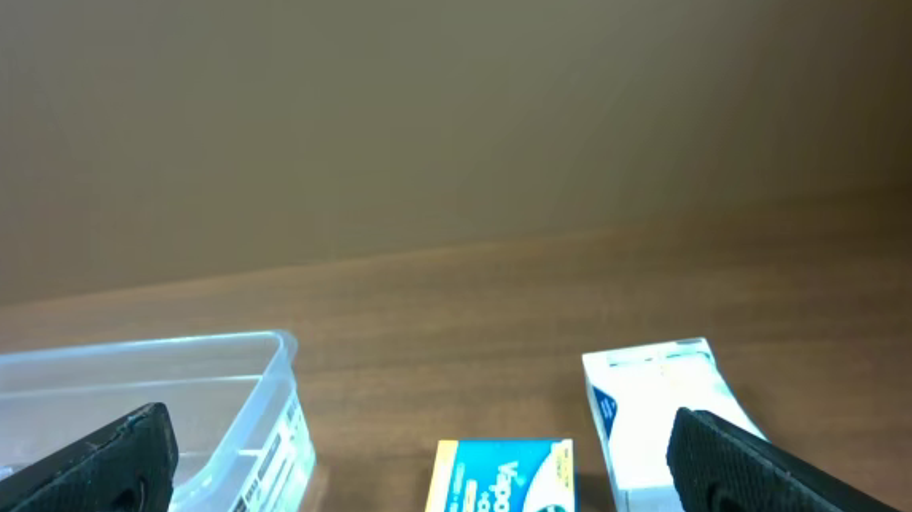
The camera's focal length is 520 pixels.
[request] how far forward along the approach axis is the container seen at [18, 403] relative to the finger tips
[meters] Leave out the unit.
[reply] 0.226
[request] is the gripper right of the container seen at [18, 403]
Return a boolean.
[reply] true
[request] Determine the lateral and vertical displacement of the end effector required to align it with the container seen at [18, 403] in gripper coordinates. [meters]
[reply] left: 0.316, down: 0.199
